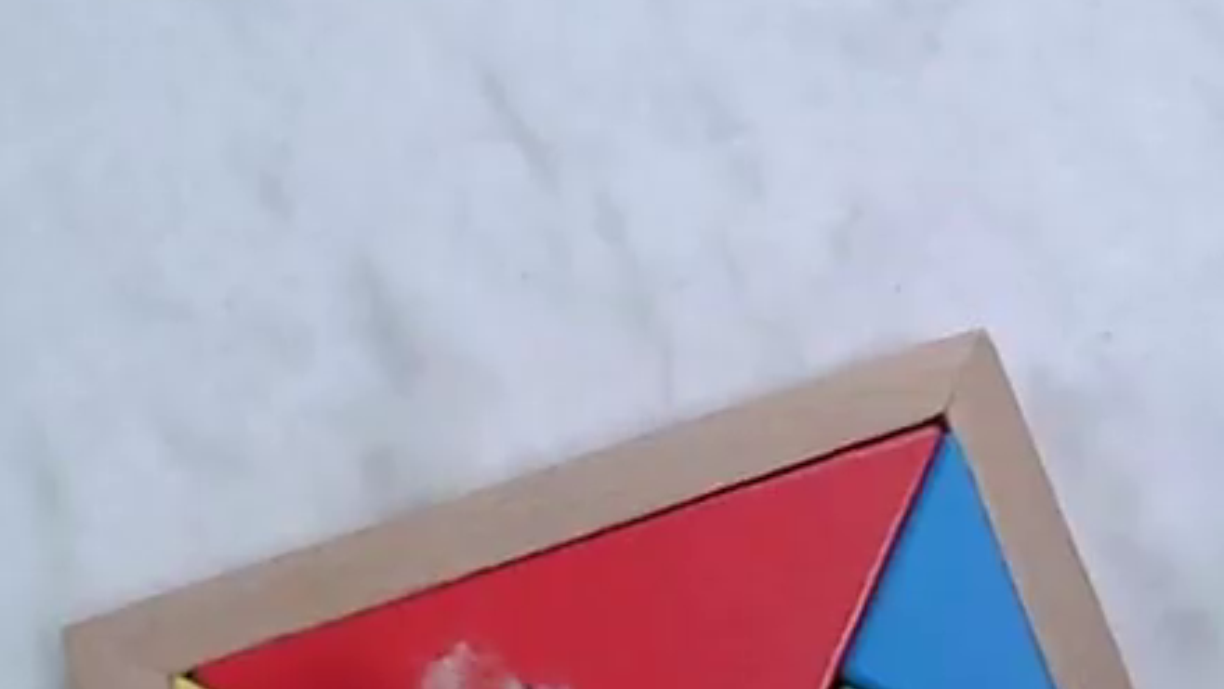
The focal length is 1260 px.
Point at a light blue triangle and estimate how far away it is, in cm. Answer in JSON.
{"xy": [949, 654], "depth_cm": 14.7}
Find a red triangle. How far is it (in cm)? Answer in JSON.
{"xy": [695, 626], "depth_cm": 14.5}
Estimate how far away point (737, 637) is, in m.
0.145
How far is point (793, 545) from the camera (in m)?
0.148
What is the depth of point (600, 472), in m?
0.148
